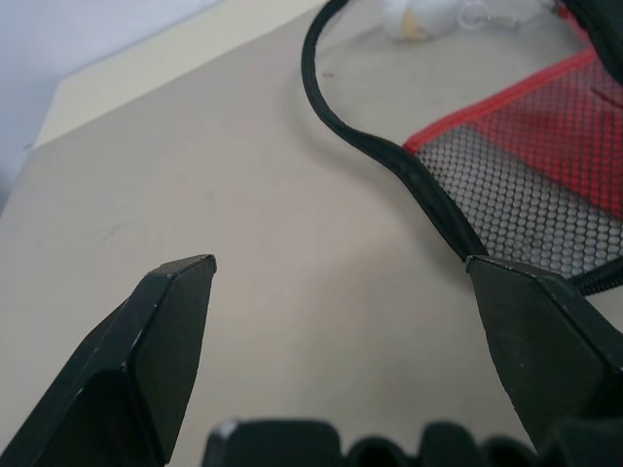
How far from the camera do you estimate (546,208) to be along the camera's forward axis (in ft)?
0.473

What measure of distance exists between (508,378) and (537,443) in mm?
13

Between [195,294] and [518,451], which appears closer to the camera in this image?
[518,451]

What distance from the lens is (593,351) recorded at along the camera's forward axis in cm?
6.0

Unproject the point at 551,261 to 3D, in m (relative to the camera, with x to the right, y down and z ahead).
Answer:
(0.082, 0.009, 0.132)

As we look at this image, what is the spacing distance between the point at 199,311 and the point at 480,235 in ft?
0.350

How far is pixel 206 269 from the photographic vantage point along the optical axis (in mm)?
98

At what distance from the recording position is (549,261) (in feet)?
0.434

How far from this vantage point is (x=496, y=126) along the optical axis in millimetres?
171

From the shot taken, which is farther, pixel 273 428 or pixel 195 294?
pixel 195 294

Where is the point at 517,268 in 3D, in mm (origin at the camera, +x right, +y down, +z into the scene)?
(44, 7, 83)

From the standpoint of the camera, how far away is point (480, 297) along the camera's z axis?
9.9 centimetres

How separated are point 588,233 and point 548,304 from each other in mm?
84

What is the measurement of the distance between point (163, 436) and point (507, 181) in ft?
0.487

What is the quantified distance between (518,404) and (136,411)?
7.3cm

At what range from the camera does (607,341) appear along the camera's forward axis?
0.199 feet

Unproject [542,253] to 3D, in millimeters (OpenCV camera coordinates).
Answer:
(81, 7, 134)

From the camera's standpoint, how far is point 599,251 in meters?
0.129

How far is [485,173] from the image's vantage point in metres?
0.160
